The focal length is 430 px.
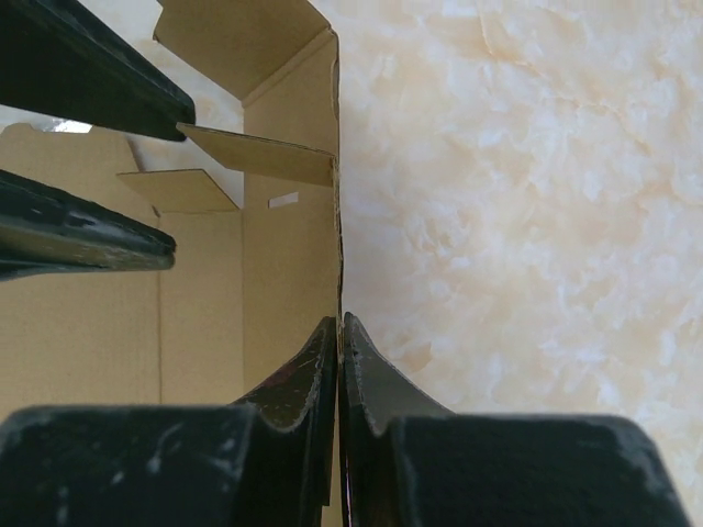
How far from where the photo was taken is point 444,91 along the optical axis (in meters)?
0.270

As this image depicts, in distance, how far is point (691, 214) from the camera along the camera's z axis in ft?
1.012

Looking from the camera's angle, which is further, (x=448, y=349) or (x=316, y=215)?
(x=448, y=349)

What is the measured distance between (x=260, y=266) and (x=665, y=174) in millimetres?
291

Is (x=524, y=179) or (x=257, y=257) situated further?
(x=524, y=179)

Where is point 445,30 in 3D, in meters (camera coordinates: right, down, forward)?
(0.060, -0.150, 0.270)

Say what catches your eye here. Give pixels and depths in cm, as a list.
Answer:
- thin wall [289, 220]: 19.5 cm

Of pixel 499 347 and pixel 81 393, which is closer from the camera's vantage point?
pixel 81 393

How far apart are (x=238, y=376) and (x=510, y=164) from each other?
213 mm

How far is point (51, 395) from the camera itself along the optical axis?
0.225 meters

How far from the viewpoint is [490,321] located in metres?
0.276

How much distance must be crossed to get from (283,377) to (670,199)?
0.331 metres

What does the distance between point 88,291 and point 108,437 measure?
9.00 inches

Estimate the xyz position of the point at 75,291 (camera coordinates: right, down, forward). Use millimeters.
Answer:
(-146, 13, 225)

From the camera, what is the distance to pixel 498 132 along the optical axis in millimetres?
277

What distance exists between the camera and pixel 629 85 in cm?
29.8

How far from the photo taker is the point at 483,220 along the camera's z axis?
275 mm

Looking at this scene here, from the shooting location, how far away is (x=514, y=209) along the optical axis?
0.916 feet
